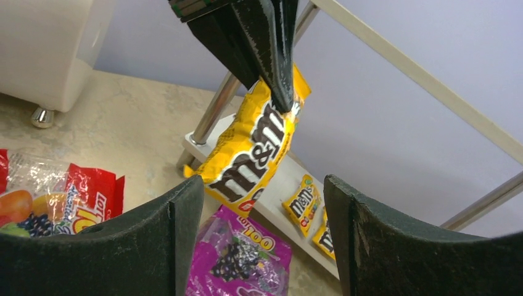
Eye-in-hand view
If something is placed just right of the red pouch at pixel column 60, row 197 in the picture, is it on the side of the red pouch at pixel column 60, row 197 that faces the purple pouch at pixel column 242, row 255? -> yes
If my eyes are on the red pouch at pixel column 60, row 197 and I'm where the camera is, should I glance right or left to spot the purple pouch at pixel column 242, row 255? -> right
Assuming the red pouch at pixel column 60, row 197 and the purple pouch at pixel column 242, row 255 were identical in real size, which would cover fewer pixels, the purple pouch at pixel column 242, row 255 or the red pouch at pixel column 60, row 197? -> the purple pouch
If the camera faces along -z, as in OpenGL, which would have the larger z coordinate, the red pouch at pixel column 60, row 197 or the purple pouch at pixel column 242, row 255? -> the red pouch
